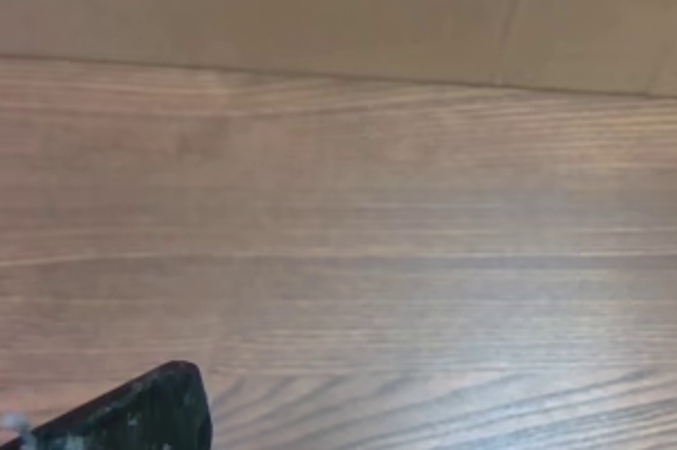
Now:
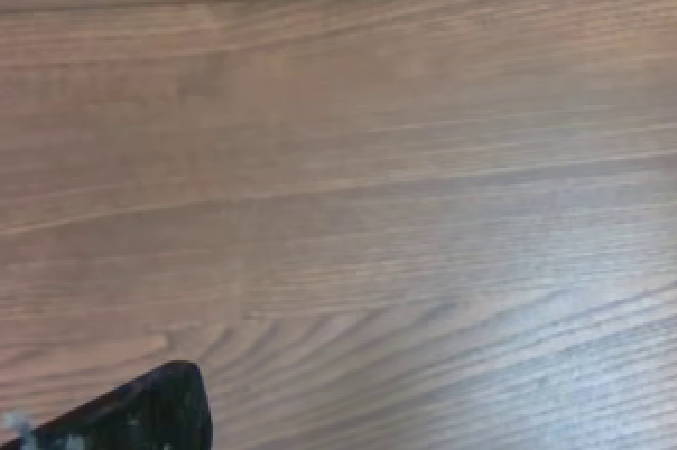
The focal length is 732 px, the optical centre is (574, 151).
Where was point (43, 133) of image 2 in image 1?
[42, 174]
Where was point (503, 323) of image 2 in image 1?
[458, 401]
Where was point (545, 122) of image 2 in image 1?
[518, 214]
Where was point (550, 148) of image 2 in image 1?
[519, 240]
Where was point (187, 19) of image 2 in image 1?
[196, 83]
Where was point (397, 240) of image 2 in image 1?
[367, 311]
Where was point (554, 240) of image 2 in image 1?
[515, 326]
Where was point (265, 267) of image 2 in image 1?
[237, 324]
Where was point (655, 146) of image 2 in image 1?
[616, 248]
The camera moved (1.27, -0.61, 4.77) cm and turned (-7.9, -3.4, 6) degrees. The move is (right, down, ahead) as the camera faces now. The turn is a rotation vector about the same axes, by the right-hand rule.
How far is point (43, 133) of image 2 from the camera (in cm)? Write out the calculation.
Match in image 1: (42, 174)
Lens distortion: too large to triangulate
Depth ≈ 51.5 cm
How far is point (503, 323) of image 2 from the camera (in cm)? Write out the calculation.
Match in image 1: (458, 401)
Lens distortion: small
Without the rotation = (458, 401) rotated by (7.9, 3.4, -6) degrees = (526, 300)
Shift in x = 526 - 503 = 23 px
Pixels from centre = 526 - 574 = -48 px
Depth = (focal length × move right - pixels from centre × move ahead) / shift = (732 × 1.27 - (-48) × 4.77) / 23 = (929.64 - (-228.96)) / 23 = 1158.6 / 23 = 50.4 cm
